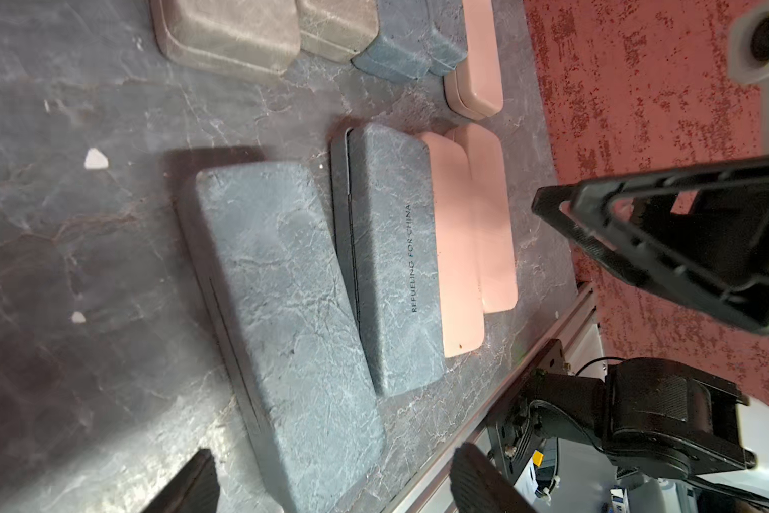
* **the pink case at x=462, y=317 horizontal offset from tool tip:** 10.1 centimetres to the right
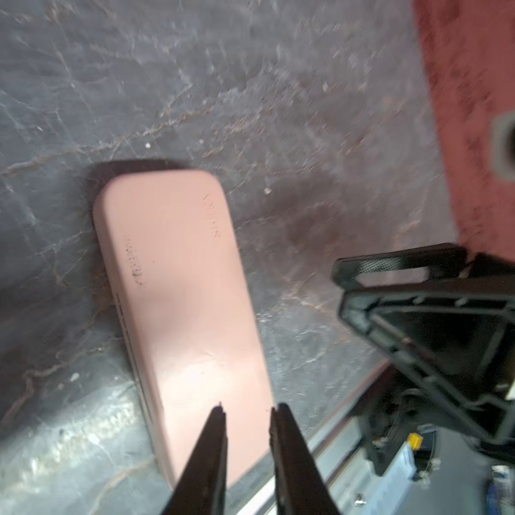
* **the pink case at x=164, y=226 horizontal offset from tool tip:** 4.4 centimetres to the left
